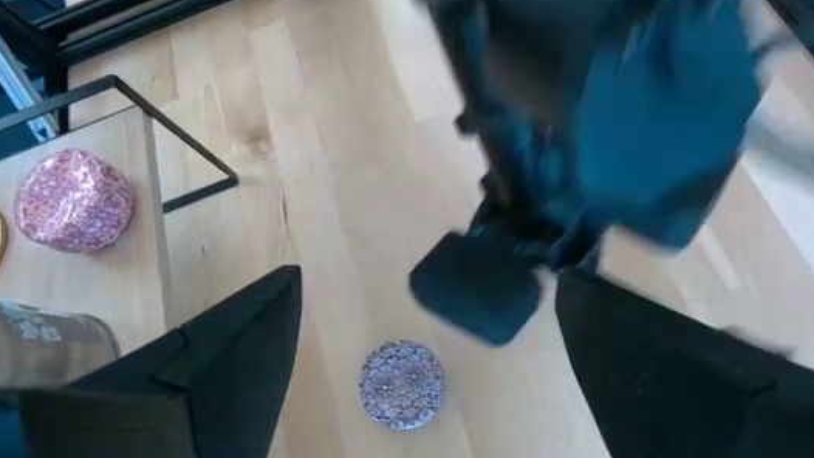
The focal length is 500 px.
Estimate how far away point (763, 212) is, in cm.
38.9
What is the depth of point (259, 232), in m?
0.476
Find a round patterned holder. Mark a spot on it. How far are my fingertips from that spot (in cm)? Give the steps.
Where the fingertips would meet: pixel (437, 289), depth ~ 10.9 cm
Round patterned holder: pixel (401, 382), depth ~ 36.6 cm
Forward = object depth - fingertip depth = 36.6 - 10.9 = 25.7 cm
Right of the fingertips ~ -0.1 cm
Down from the fingertips ~ 11.3 cm
Straight-line distance = sqrt(forward**2 + right**2 + down**2) = sqrt(25.7**2 + (-0.1)**2 + 11.3**2) = 28.1 cm
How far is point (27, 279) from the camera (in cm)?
33.5
